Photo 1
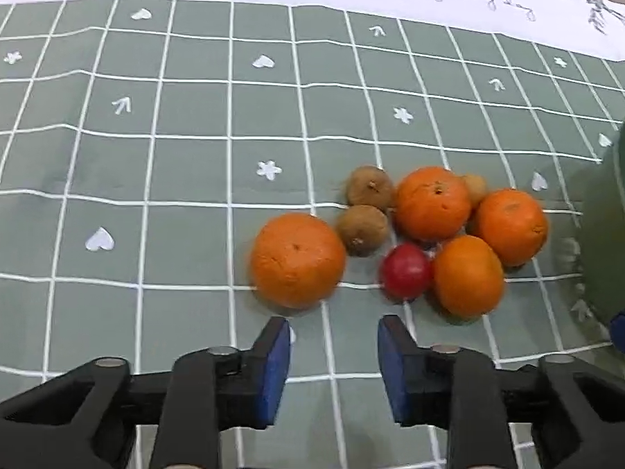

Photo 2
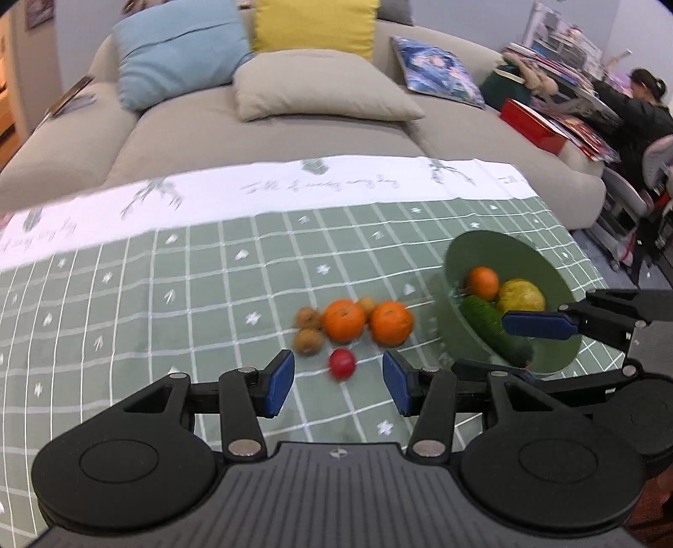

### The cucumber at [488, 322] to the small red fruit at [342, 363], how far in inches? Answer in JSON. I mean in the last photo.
{"value_in": 5.8}

